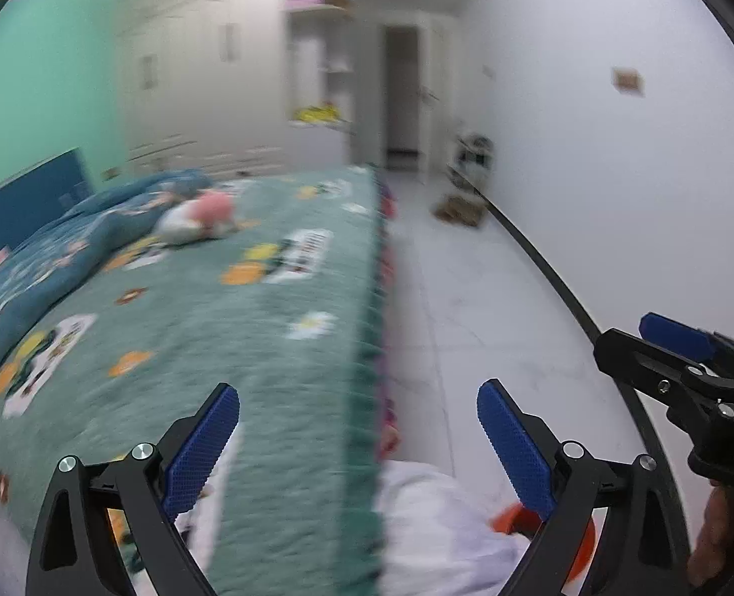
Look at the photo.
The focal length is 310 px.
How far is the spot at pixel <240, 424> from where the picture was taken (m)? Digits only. 0.309
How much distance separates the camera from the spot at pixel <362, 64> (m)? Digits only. 2.822
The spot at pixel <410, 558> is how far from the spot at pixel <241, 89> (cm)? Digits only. 252.0
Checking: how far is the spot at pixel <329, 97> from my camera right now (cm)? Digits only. 223.1
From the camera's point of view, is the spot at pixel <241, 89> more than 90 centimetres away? yes
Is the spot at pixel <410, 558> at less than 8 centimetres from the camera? no
